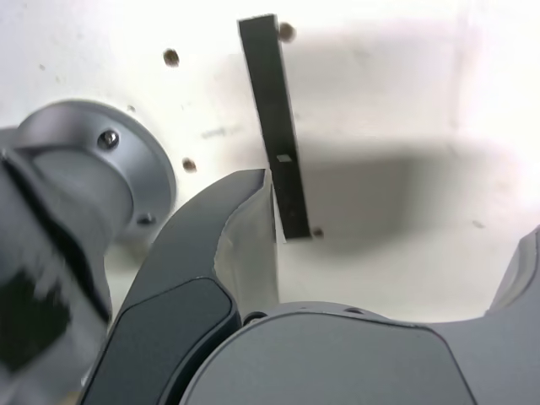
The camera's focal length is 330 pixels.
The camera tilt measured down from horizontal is 56°.
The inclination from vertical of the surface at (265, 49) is 89°.
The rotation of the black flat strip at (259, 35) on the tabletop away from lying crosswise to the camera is 79°.
